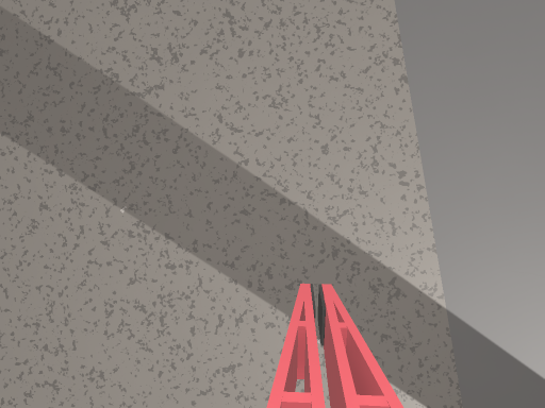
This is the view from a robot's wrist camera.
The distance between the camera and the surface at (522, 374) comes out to 215 mm.
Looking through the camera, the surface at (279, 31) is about 229 mm away.
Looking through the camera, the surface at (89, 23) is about 238 mm away.
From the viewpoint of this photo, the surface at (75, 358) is 235 mm away.
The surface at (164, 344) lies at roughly 231 mm from the camera.
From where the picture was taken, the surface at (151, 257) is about 233 mm away.
